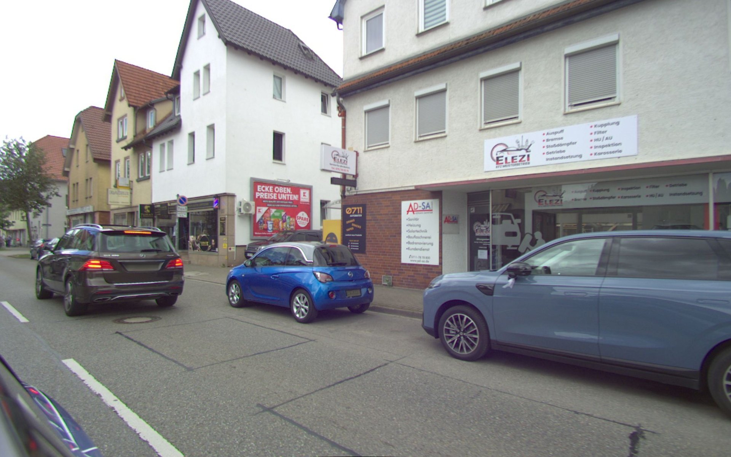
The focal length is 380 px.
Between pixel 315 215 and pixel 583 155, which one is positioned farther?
pixel 315 215

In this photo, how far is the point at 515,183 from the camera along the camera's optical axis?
8.69 metres

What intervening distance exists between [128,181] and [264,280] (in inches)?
873

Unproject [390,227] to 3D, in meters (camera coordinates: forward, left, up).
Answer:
(11.01, -0.88, -0.02)

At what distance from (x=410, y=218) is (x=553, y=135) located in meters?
3.99

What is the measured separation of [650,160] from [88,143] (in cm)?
3840

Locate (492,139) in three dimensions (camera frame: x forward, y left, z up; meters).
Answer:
(9.01, -3.14, 2.01)

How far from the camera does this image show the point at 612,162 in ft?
24.3

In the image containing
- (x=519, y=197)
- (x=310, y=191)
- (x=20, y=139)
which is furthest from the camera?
(x=20, y=139)

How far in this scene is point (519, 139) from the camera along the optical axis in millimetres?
8577

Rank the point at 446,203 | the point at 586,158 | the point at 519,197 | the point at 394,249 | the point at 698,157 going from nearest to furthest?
the point at 698,157, the point at 586,158, the point at 446,203, the point at 394,249, the point at 519,197

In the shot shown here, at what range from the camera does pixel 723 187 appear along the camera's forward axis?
6432 millimetres

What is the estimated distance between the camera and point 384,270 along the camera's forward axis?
1111 centimetres

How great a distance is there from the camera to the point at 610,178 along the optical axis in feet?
24.7

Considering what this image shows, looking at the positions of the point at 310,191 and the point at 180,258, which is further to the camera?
the point at 310,191

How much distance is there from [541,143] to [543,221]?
888cm

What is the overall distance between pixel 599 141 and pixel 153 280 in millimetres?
8859

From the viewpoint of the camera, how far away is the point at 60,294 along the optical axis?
772cm

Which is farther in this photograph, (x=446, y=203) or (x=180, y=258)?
(x=446, y=203)

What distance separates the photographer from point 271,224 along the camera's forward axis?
1853 centimetres

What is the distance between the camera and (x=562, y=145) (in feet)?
26.3

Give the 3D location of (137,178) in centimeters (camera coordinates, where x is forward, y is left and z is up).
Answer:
(2459, 1441, 308)

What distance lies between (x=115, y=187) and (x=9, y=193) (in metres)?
8.73
